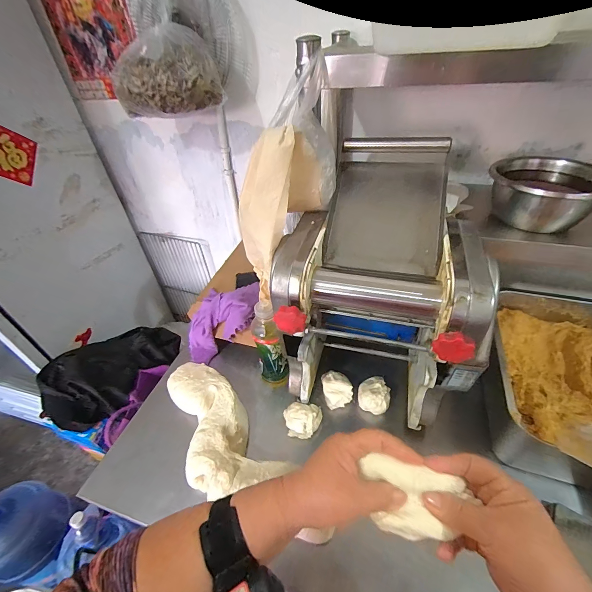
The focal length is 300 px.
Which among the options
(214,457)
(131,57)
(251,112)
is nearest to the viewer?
(214,457)

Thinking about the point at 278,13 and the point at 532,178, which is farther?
the point at 278,13

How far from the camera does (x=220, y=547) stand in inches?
10.38

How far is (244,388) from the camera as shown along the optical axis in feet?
2.367

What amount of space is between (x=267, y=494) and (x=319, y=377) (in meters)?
0.406

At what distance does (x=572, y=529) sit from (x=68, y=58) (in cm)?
160.8

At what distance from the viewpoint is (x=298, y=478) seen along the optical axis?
279 mm

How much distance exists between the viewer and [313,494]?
268 millimetres

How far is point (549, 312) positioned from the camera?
0.660 meters

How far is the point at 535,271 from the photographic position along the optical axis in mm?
854

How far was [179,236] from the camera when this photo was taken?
1198 millimetres

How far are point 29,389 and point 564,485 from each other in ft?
5.993

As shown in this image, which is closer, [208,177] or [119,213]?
[208,177]

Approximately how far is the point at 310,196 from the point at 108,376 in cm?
80.3

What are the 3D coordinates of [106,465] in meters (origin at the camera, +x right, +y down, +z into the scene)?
(-0.360, 0.323, 0.574)

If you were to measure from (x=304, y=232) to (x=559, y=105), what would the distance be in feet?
2.102

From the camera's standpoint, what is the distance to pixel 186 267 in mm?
1284

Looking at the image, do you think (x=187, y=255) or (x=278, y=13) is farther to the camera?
(x=187, y=255)

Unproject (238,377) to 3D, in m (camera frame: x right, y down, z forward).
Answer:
(-0.142, 0.202, 0.743)

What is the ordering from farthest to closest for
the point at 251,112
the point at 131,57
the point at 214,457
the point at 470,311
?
1. the point at 251,112
2. the point at 131,57
3. the point at 214,457
4. the point at 470,311

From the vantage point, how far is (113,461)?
57.9cm

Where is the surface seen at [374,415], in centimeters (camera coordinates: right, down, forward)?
(16.4, 24.9, 63.1)

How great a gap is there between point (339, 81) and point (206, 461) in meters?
0.831
